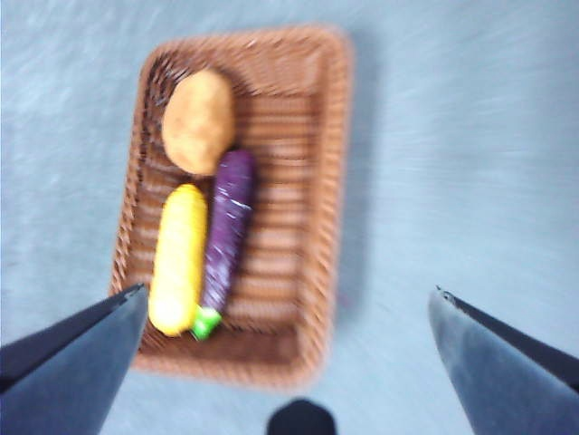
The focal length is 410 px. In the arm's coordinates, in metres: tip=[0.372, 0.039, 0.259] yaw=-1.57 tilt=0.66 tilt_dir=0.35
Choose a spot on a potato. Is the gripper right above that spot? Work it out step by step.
Potato: at (197, 118)
Spot straight below the gripper: (363, 310)
Offset right in the image ≈ -0.129 m
Offset up in the image ≈ 0.157 m
Image right, in the arm's axes = (cos(yaw), sin(yaw)) = (cos(-1.57), sin(-1.57)) = (0.001, -1.000)
Image up, in the arm's axes = (-sin(yaw), cos(yaw)) = (1.000, 0.001)
Move = offset right * image right + offset up * image up = -0.129 * (0.001, -1.000) + 0.157 * (1.000, 0.001) = (0.157, 0.129) m
Target = tip + move = (0.372, 0.039) + (0.157, 0.129) = (0.529, 0.168) m
Length of the move = sqrt(0.157^2 + 0.129^2) = 0.203 m
Lined up (within 0.02 m)? 0.203 >= 0.02, so no
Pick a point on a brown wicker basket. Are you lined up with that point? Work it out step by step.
Brown wicker basket: at (290, 74)
Spot straight below the gripper: (363, 310)
Offset right in the image ≈ -0.055 m
Offset up in the image ≈ 0.208 m
Image right, in the arm's axes = (cos(yaw), sin(yaw)) = (cos(-1.57), sin(-1.57)) = (0.001, -1.000)
Image up, in the arm's axes = (-sin(yaw), cos(yaw)) = (1.000, 0.001)
Move = offset right * image right + offset up * image up = -0.055 * (0.001, -1.000) + 0.208 * (1.000, 0.001) = (0.208, 0.055) m
Target = tip + move = (0.372, 0.039) + (0.208, 0.055) = (0.580, 0.094) m
Length of the move = sqrt(0.208^2 + 0.055^2) = 0.215 m
Lined up (within 0.02 m)? 0.215 >= 0.02, so no
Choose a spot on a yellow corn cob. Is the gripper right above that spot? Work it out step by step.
Yellow corn cob: at (177, 274)
Spot straight below the gripper: (363, 310)
Offset right in the image ≈ -0.151 m
Offset up in the image ≈ 0.027 m
Image right, in the arm's axes = (cos(yaw), sin(yaw)) = (cos(-1.57), sin(-1.57)) = (0.001, -1.000)
Image up, in the arm's axes = (-sin(yaw), cos(yaw)) = (1.000, 0.001)
Move = offset right * image right + offset up * image up = -0.151 * (0.001, -1.000) + 0.027 * (1.000, 0.001) = (0.027, 0.151) m
Target = tip + move = (0.372, 0.039) + (0.027, 0.151) = (0.399, 0.190) m
Length of the move = sqrt(0.027^2 + 0.151^2) = 0.153 m
Lined up (within 0.02 m)? 0.153 >= 0.02, so no
